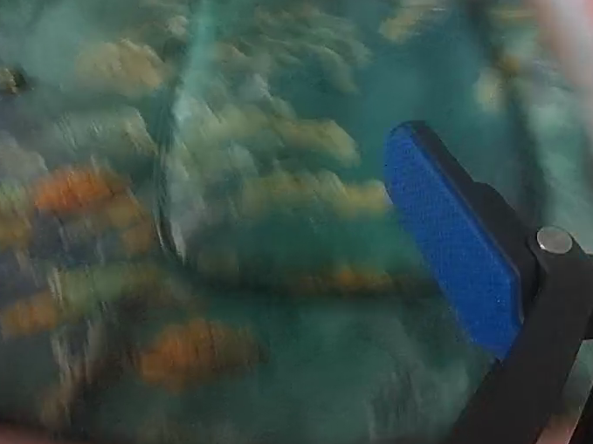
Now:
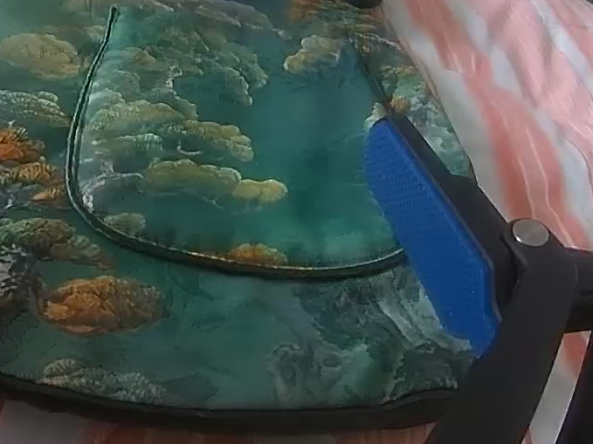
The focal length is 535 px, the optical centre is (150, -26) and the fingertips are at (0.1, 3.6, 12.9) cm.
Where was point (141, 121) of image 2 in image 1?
[232, 136]
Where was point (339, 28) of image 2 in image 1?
out of view
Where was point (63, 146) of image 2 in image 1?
[151, 178]
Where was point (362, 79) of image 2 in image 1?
[470, 36]
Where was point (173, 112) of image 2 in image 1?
[265, 117]
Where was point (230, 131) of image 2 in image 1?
[330, 129]
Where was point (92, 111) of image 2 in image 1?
[180, 132]
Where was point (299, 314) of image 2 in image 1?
[401, 337]
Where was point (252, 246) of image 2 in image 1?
[353, 267]
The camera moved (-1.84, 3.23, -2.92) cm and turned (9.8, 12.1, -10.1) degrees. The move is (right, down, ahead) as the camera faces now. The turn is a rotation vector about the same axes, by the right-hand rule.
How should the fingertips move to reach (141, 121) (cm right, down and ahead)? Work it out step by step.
In image 1: (232, 136)
Lens distortion: small
With the camera's turn undone = (232, 136) rotated by (-9.8, -12.1, 10.1) degrees = (80, 244)
Parallax in y = 244 − 121 = 123 px
Pixels from centre = 244 − (-26) = 270 px
Depth = (focal length × move down − pixels from centre × move ahead) / parallax = (535 × 3.23 − 270 × (-2.92)) / 123 = (1728.05 − (-788.4)) / 123 = 2516.45 / 123 = 20.5 cm
Right of the camera ≈ -0.3 cm
Down from the camera ≈ 5.8 cm
From the fingertips = (right, down, depth) − fingertips = (-0.3, 5.8, 20.5) − (0.1, 3.6, 12.9) = (-0.4, 2.2, 7.6) cm
Between the fingers? no
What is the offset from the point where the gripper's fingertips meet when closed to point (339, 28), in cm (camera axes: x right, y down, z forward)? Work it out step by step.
In image 1: out of view, so can't triangulate
Depth ≈ 30.3 cm
Right of the camera ≈ 11.2 cm
Down from the camera ≈ 3.2 cm
From the fingertips = (right, down, depth) − fingertips = (11.2, 3.2, 30.3) − (0.1, 3.6, 12.9) = (11.1, -0.4, 17.4) cm
Between the fingers? no
